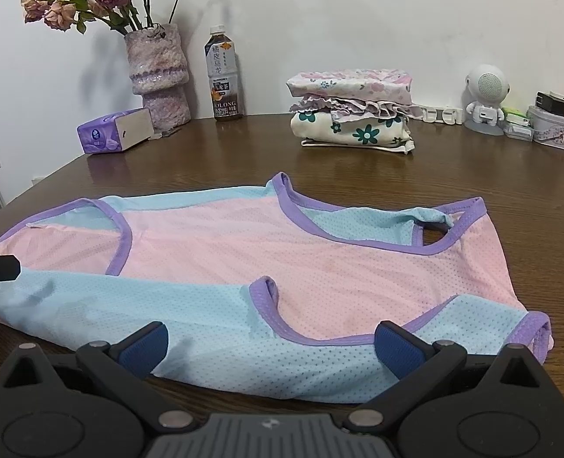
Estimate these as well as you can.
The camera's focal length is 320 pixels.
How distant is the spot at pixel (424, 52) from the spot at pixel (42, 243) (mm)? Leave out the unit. 706
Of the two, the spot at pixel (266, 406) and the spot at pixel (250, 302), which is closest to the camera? spot at pixel (266, 406)
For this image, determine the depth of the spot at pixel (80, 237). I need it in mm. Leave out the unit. 301
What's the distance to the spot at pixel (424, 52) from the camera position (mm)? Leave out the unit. 533
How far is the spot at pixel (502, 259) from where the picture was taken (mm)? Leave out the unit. 188
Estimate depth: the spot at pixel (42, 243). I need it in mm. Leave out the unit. 304
